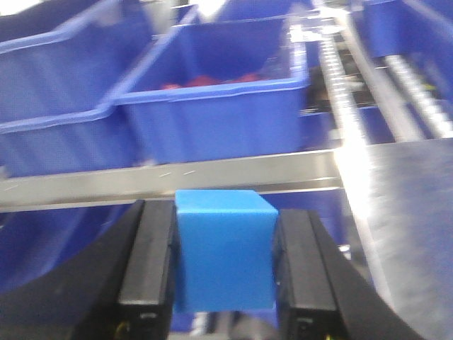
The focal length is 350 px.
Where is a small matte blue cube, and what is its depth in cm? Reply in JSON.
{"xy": [225, 248], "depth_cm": 11.7}
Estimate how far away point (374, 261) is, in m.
0.40
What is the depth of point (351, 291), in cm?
8.0
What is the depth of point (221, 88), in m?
0.62
